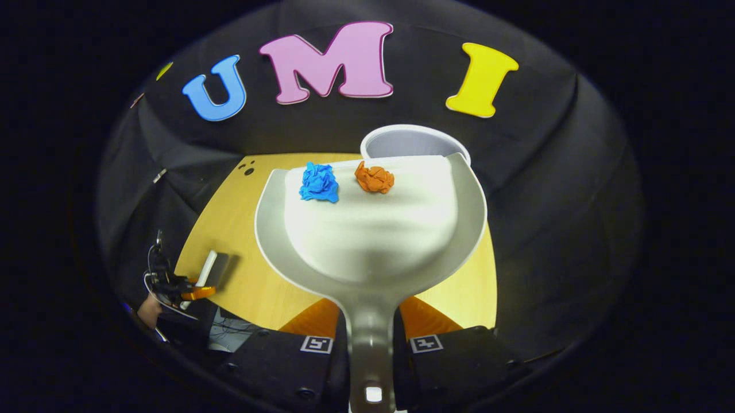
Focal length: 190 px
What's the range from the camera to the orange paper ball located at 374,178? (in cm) 17.9 centimeters.
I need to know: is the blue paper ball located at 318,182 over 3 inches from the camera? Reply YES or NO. YES.
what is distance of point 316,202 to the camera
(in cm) 18.5 centimeters.
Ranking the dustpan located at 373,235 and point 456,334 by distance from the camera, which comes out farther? The dustpan located at 373,235.
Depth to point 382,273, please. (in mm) 146 millimeters.
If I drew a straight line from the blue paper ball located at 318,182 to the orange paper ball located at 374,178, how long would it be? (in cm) 5.8 centimeters.
